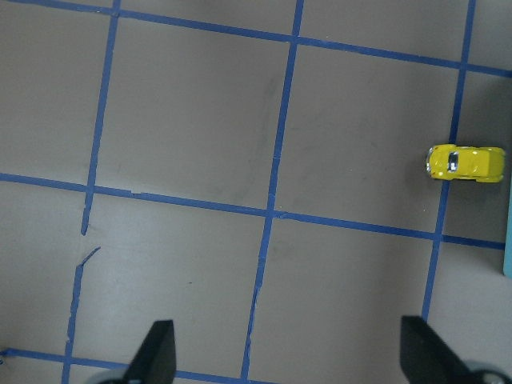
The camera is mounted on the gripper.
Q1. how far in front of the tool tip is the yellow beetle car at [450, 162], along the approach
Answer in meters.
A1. 0.331 m

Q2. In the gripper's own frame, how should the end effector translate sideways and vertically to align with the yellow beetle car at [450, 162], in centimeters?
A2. right: 24.0 cm / up: 6.7 cm

